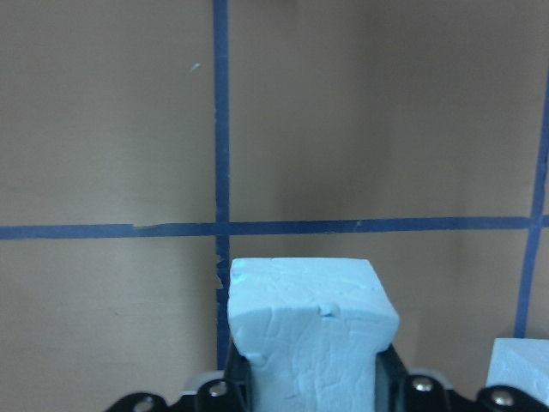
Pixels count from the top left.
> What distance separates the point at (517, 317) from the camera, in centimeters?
32.0 cm
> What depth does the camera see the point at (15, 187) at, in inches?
10.8 in
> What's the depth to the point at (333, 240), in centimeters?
29.8 cm
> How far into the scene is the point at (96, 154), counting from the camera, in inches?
10.8 in
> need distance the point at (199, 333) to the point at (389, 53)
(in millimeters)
247 mm
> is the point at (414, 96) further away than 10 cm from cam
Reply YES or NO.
YES
